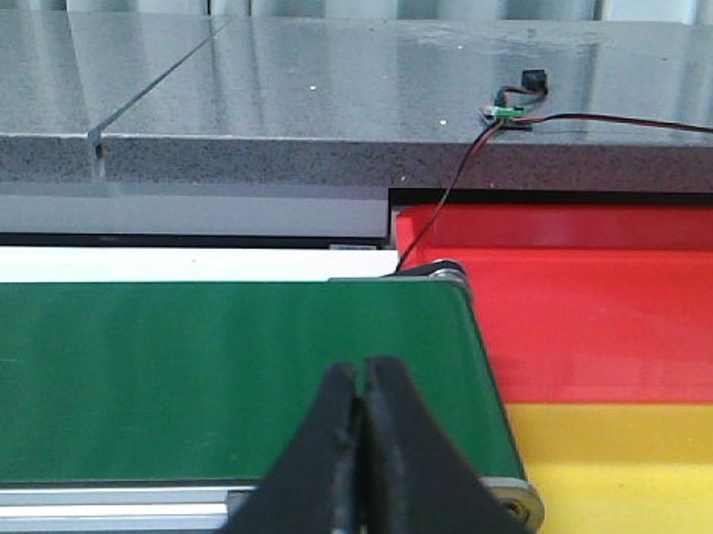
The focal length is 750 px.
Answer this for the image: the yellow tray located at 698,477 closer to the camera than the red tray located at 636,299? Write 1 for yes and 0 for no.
1
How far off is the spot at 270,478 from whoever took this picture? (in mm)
Approximately 82 millimeters
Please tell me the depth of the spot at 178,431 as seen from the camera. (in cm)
Approximately 30.3 centimeters
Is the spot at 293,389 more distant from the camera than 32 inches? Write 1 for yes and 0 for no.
0
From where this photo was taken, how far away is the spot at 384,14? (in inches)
Approximately 45.6 inches
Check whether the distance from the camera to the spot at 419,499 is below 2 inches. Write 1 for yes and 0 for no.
0
